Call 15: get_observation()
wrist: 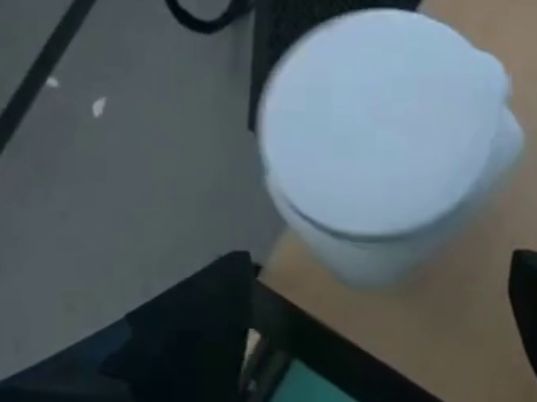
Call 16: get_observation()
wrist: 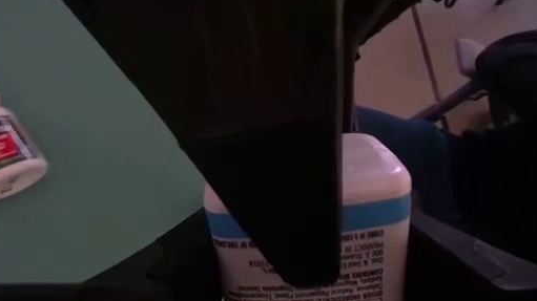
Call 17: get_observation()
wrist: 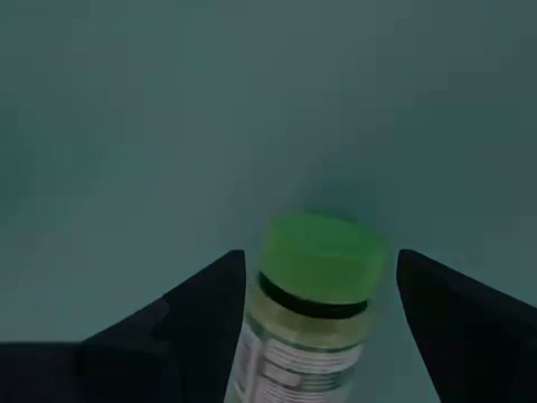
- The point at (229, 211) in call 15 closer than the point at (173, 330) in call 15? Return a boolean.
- False
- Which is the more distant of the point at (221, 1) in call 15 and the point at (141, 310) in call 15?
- The point at (221, 1) in call 15 is further.
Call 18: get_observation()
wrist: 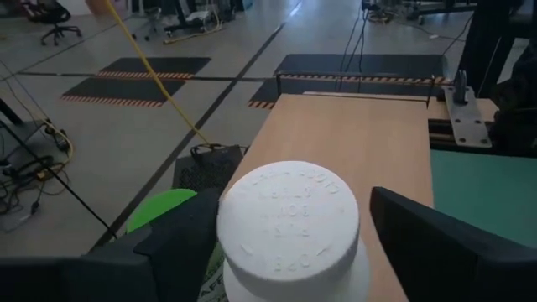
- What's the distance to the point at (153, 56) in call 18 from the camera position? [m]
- I'd say 3.72 m.
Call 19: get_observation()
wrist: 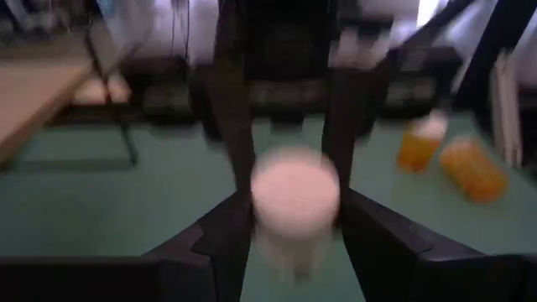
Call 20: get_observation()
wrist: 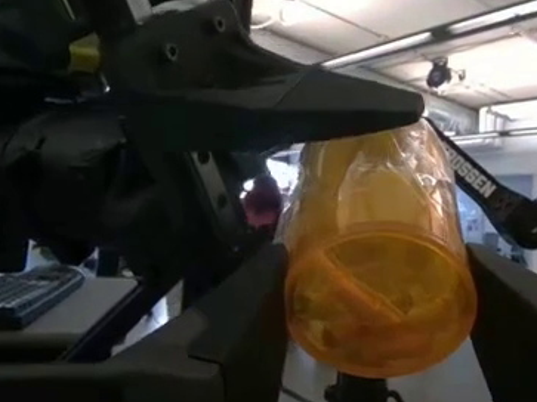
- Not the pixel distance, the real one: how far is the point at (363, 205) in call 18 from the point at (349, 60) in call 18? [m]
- About 2.78 m, straight-line.
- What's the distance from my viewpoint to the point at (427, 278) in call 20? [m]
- Estimated at 0.09 m.
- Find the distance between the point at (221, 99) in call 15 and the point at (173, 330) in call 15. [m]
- I'd say 1.34 m.
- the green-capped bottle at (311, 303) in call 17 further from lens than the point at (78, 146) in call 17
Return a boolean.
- False
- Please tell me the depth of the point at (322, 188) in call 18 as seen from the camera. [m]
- Somewhere near 0.09 m.
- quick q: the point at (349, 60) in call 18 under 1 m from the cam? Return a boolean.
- False
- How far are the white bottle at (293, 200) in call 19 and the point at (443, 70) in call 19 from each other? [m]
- Just about 0.11 m.
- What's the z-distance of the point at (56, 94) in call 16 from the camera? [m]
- Close to 0.23 m.
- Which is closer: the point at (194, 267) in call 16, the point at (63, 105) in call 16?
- Pretty sure it's the point at (194, 267) in call 16.
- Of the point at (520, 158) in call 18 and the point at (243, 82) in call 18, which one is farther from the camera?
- Probably the point at (243, 82) in call 18.
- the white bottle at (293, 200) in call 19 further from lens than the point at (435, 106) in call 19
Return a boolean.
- False
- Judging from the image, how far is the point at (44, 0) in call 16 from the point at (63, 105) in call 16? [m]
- approx 0.08 m
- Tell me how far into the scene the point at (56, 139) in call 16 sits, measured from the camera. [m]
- About 0.22 m.
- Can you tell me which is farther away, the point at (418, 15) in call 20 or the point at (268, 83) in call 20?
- Looks like the point at (418, 15) in call 20.
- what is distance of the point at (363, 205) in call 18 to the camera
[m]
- It's 0.24 m away.
